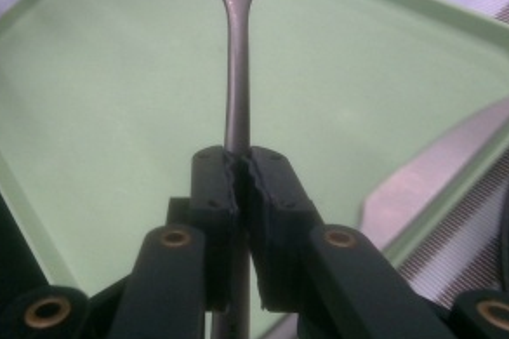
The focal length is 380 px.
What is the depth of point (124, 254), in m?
0.220
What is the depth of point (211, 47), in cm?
26.4
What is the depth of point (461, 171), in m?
0.174
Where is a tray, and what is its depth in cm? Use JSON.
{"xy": [87, 84], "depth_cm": 28.9}
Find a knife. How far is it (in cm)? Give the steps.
Position in the image: (403, 195)
Edge pixels: (430, 146), (458, 175)
Apparent size = sqrt((458 - 430)**2 + (175 - 146)**2) = 40 px
True size ~ 1.8 cm
Depth = focal length * true size / apparent size = 380 * 1.8 / 40 = 17.1 cm
